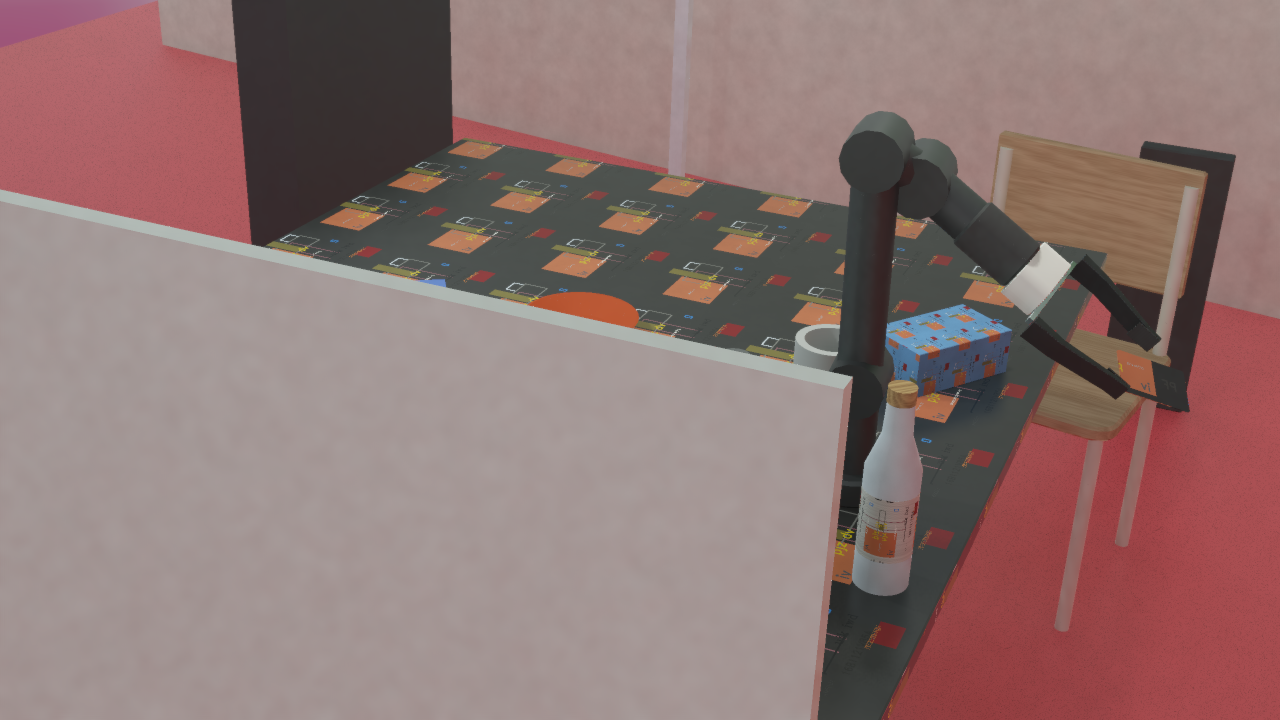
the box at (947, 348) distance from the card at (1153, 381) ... 0.41 metres
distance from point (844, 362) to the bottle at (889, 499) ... 0.20 metres
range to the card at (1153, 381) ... 1.66 metres
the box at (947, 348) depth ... 2.04 metres
